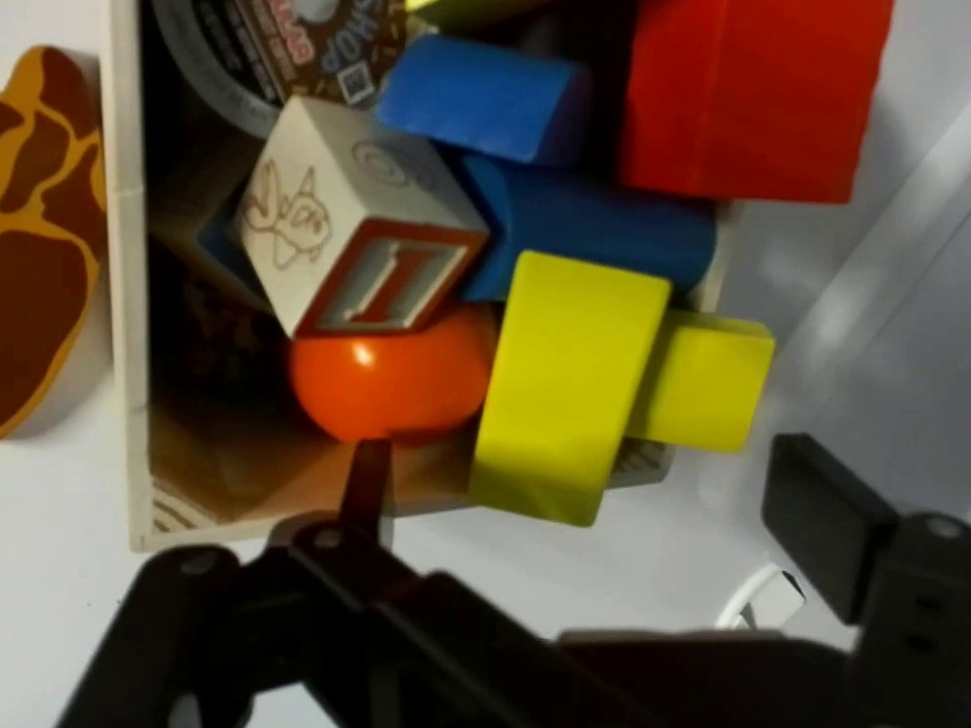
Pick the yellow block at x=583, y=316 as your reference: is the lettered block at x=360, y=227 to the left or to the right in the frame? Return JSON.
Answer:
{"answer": "left"}
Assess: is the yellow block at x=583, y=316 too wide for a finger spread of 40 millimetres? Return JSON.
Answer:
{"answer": false}
